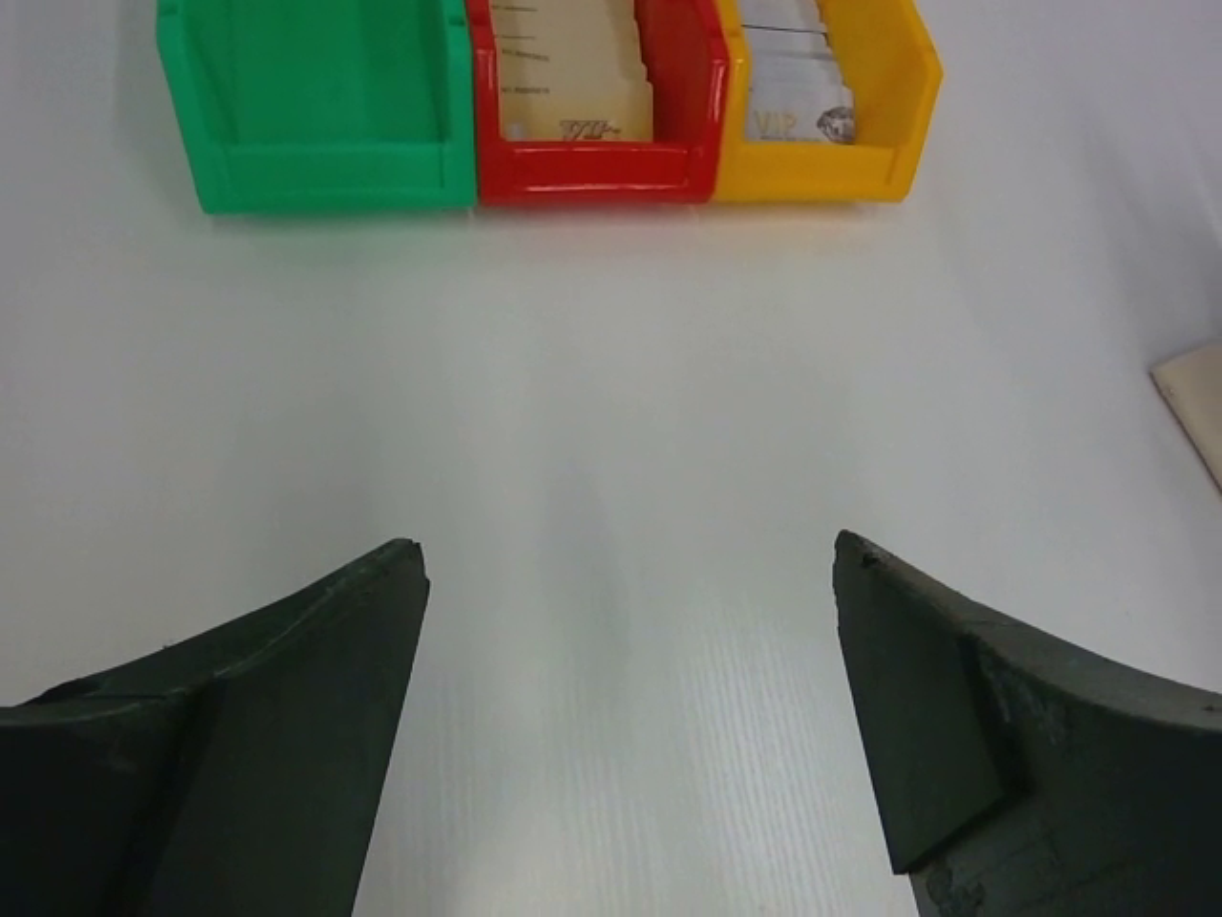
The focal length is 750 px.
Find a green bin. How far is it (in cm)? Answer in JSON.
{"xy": [316, 98], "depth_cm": 37.9}
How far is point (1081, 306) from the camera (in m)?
0.46
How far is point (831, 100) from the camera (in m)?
0.44
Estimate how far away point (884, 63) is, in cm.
41.5
